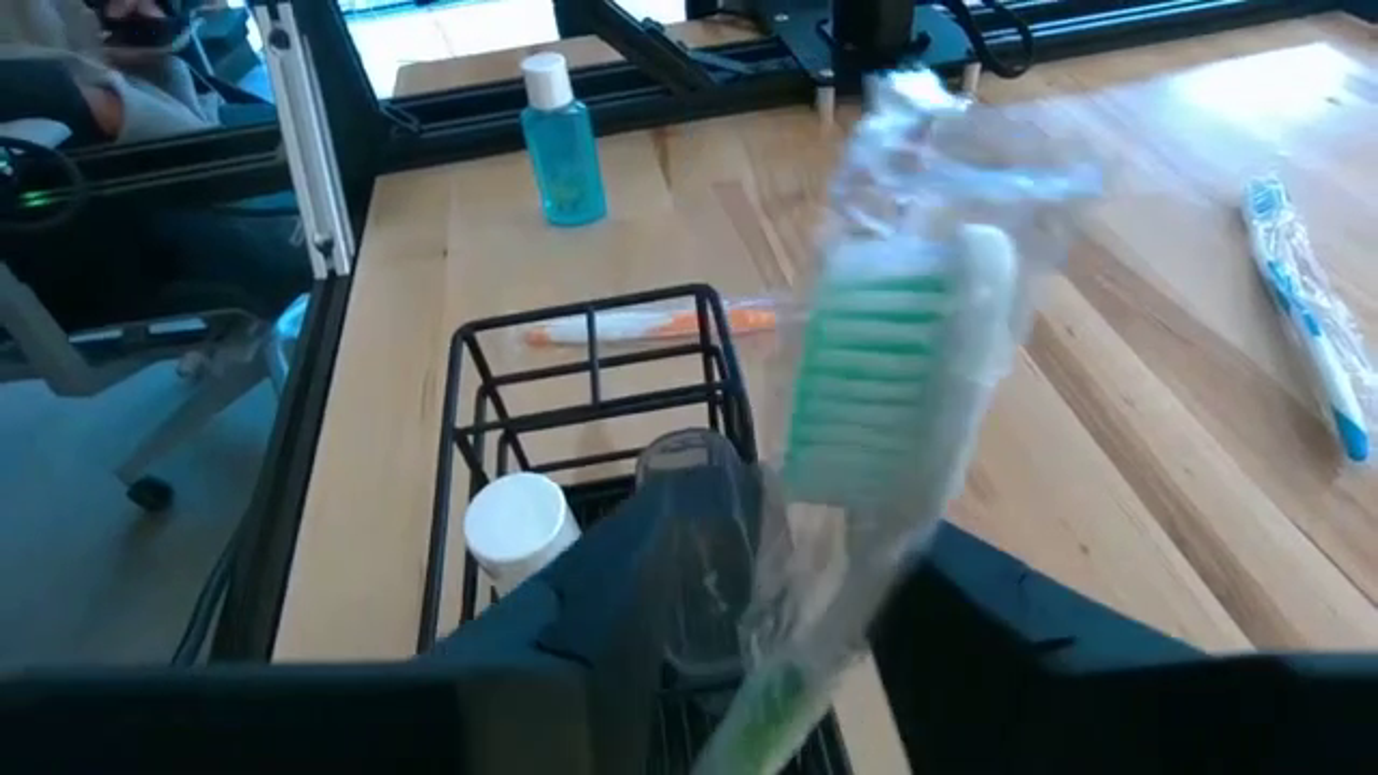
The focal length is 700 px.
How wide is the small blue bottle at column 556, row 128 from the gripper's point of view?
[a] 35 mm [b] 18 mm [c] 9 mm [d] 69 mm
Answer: a
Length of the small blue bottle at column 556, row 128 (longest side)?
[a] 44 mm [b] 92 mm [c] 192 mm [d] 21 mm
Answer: b
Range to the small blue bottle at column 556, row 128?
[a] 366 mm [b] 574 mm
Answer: a
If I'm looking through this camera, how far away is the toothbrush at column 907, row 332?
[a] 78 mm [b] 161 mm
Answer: a
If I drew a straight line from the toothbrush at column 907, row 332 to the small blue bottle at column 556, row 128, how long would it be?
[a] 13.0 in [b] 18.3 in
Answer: a
